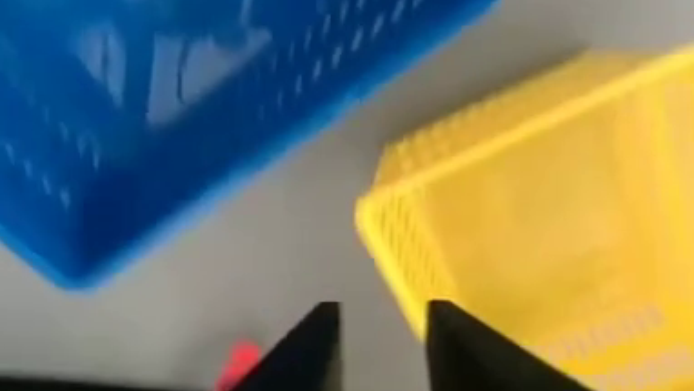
Nearer to camera: point (31, 215), or point (551, 177)?
=> point (31, 215)
How long would a straight line from point (208, 268) to point (6, 42) be?
=> 11.4 cm
Which is closer: point (6, 42), point (242, 208)?
=> point (6, 42)
depth of point (39, 95)
=> 21.3 cm
How far off is point (188, 219) from whoever took this picture?
=> 17.3 cm
is the camera less than 49 cm away from point (208, 268)
=> yep
Kindly provide the distance between point (551, 177) and point (242, 208).
=> 12.9 cm
